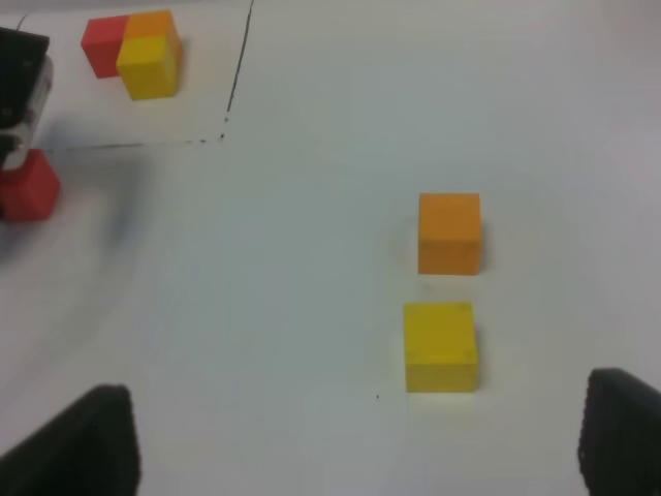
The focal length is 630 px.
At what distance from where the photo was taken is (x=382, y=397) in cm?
38.4

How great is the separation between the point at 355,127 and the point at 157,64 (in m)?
0.183

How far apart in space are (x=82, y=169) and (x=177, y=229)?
0.117 m

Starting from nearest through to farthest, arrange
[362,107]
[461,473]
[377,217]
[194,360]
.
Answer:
1. [461,473]
2. [194,360]
3. [377,217]
4. [362,107]

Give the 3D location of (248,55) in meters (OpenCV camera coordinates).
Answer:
(-0.082, -0.188, 0.616)

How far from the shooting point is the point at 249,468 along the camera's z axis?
364 mm

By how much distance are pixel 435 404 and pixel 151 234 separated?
249mm

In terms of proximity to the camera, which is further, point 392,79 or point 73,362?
point 392,79

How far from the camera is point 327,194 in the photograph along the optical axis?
492mm

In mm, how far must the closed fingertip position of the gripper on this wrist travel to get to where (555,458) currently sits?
276

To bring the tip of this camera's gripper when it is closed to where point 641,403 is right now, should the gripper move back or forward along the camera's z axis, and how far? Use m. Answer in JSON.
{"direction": "back", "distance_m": 0.020}

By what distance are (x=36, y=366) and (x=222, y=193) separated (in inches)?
7.17

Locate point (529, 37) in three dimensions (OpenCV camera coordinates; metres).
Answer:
(0.184, -0.197, 0.593)

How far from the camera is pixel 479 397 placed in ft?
1.243

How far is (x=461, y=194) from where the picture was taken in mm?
422

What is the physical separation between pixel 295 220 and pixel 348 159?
0.246 feet

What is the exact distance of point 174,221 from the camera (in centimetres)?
48.9

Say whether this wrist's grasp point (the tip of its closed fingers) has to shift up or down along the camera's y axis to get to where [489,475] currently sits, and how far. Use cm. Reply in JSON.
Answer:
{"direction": "down", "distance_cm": 9.5}

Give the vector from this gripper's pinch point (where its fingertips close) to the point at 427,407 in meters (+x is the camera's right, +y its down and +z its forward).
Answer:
(0.054, 0.065, 0.257)

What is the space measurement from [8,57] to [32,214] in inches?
5.33

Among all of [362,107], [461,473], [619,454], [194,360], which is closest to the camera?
[619,454]

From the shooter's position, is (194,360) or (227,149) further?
(227,149)

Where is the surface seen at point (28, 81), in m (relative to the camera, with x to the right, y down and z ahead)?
(-0.195, -0.108, 0.407)

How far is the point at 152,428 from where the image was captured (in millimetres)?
385

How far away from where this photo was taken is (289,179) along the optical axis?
50.6cm

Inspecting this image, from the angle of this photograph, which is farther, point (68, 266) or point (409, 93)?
point (409, 93)

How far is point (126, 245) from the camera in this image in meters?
0.477
